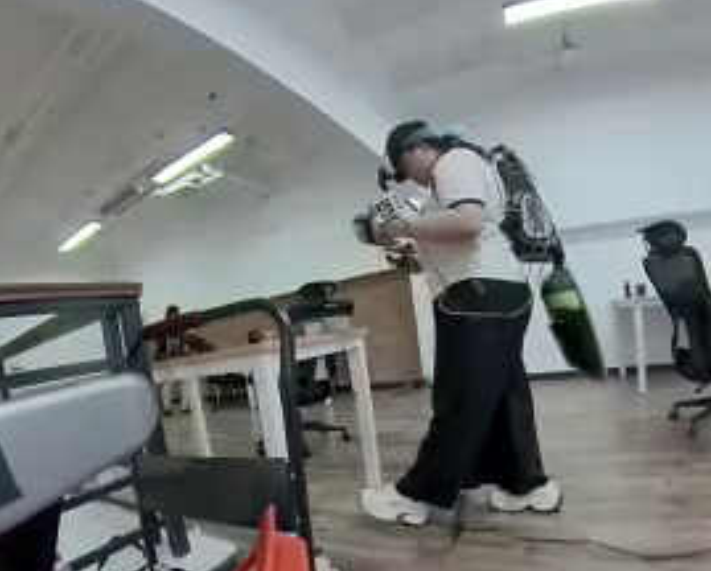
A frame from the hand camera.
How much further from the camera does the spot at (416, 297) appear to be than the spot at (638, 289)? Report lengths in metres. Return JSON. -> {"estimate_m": 0.88}
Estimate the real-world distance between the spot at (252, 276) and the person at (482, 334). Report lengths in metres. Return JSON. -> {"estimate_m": 4.53}
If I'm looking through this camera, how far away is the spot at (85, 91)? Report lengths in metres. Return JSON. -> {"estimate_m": 3.21}
